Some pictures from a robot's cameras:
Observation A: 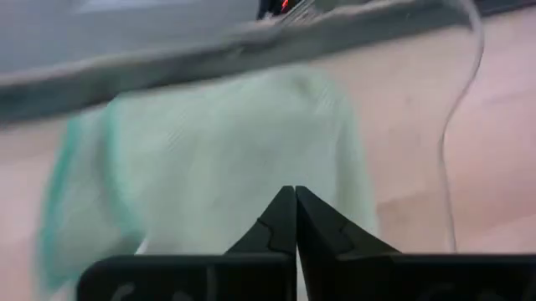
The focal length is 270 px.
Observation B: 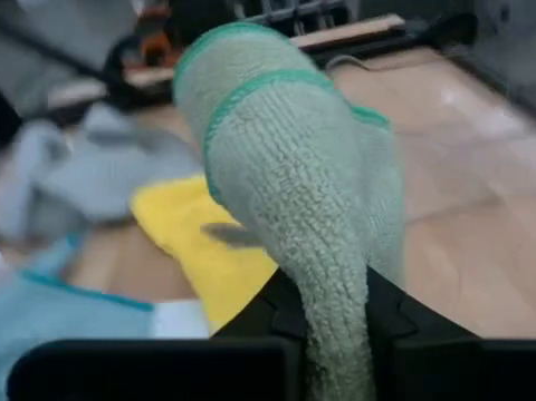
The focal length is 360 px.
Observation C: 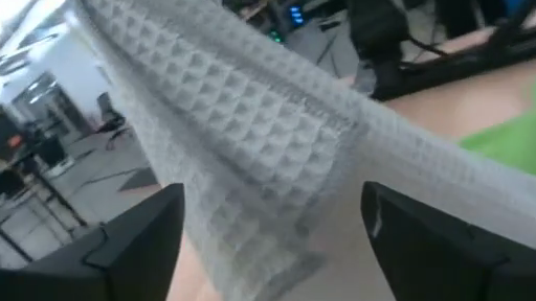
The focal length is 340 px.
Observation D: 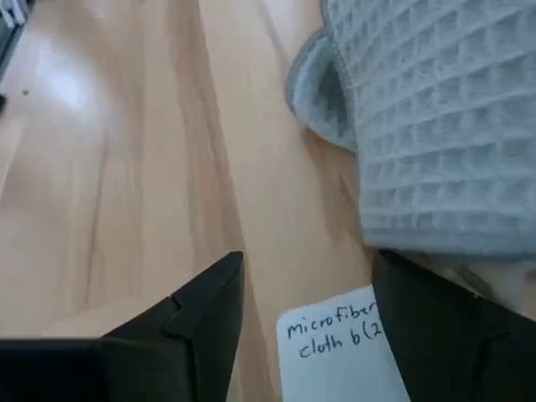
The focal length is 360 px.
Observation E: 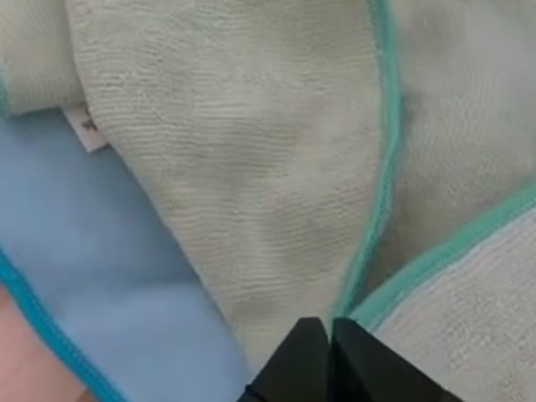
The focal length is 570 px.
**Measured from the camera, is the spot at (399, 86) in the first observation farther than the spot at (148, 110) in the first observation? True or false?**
True.

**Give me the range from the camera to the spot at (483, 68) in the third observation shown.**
521 millimeters.

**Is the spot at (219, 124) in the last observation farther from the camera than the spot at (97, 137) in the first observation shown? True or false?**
True.

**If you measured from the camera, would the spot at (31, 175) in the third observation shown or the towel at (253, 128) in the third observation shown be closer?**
The towel at (253, 128) in the third observation shown.

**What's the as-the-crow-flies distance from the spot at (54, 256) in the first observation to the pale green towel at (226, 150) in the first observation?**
116 millimeters.

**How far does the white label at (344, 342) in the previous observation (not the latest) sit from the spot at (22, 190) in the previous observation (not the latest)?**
204 millimeters.

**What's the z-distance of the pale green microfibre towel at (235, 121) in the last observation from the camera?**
202 millimeters.

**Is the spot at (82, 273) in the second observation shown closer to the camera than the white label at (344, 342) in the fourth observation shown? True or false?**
False.

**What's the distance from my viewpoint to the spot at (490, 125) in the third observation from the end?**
418 millimeters.

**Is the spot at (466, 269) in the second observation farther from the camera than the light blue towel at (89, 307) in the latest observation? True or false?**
True.

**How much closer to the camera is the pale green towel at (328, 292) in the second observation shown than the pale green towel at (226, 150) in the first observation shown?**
93 millimeters.

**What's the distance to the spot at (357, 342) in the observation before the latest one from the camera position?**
118 millimeters.

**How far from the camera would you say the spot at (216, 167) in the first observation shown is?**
166 millimeters.

